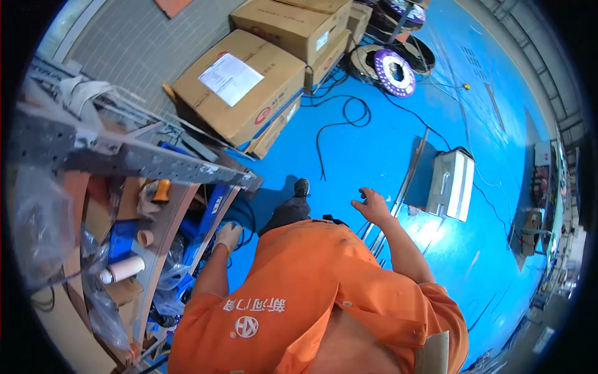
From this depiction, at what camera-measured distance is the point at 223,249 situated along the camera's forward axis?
52.3 centimetres

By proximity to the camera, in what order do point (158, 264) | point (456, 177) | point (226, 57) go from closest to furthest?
point (158, 264)
point (226, 57)
point (456, 177)

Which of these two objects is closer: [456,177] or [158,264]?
[158,264]

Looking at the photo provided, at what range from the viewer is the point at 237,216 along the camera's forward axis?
1226mm

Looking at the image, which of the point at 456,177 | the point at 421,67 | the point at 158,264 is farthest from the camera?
the point at 421,67

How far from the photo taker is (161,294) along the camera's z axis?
2.428 feet

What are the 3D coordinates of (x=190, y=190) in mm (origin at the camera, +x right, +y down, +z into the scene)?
(-369, 26, 576)

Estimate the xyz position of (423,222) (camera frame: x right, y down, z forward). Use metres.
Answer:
(1.036, 0.328, 1.323)

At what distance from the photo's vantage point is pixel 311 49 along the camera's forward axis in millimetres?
818

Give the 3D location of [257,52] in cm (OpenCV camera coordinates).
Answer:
(-21.0, -66.7, 80.2)

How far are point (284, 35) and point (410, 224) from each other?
154.6 centimetres

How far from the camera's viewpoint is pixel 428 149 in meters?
1.309

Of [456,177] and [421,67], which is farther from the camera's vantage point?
[421,67]

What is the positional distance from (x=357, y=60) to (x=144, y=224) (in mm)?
1640

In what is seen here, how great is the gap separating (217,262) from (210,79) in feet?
2.738

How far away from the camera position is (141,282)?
21.26 inches

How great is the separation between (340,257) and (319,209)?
1035 millimetres

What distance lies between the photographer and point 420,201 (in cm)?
131.6

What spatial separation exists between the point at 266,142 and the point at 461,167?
4.684ft

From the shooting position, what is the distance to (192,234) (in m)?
0.846

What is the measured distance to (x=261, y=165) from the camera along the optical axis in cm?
128.8

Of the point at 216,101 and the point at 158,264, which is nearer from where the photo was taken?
the point at 158,264

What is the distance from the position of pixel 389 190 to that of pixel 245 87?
3.831 feet
